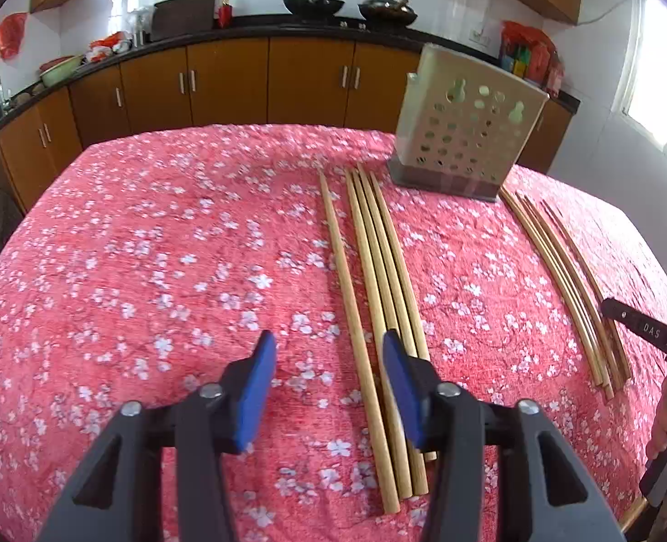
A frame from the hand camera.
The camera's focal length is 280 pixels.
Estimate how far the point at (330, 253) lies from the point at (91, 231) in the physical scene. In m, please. 0.212 metres
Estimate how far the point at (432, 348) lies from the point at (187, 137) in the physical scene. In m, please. 0.354 metres
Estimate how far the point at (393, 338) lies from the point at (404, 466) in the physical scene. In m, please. 0.065 metres
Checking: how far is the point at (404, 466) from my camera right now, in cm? 10.4 centimetres
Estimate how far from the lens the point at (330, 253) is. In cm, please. 19.2 centimetres
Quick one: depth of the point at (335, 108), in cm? 118.1 centimetres
